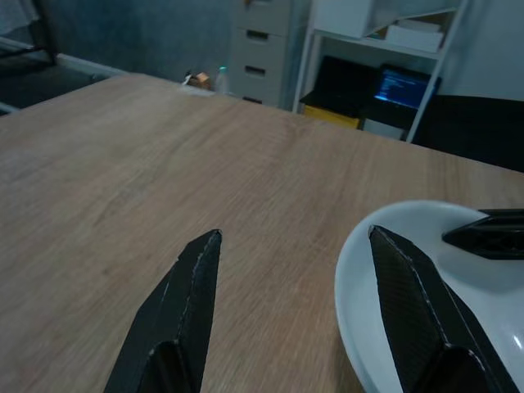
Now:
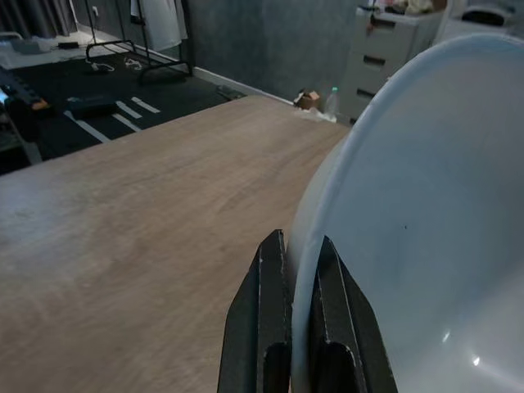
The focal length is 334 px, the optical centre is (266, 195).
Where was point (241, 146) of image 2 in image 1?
[117, 135]
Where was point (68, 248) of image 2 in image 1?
out of view
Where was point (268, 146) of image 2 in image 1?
[153, 130]
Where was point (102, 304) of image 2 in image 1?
out of view
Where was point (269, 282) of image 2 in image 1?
on the gripper
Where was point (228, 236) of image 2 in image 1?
[111, 252]
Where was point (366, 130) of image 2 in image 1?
moved
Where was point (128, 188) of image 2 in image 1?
out of view
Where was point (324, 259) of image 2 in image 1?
on the gripper
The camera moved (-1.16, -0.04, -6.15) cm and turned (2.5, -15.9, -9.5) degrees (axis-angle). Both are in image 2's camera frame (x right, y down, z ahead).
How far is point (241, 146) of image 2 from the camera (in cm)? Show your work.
Same point in image 1: (117, 135)
Lens distortion: small
Corrected for the turn = (117, 135) rotated by (-2.5, 15.9, 9.5) degrees = (228, 139)
Disparity in x = 228 - 241 = -13 px
Pixels from centre = 228 - 266 = -38 px
Depth = (focal length * move right - pixels from centre * move ahead) / disparity = (334 * (-1.16) - (-38) * (-6.15)) / (-13) = (-387.44 - 233.7) / (-13) = -621.14 / (-13) = 47.8 cm
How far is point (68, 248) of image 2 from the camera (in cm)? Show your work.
Same point in image 1: out of view, so can't triangulate
Depth by eye: about 29.9 cm
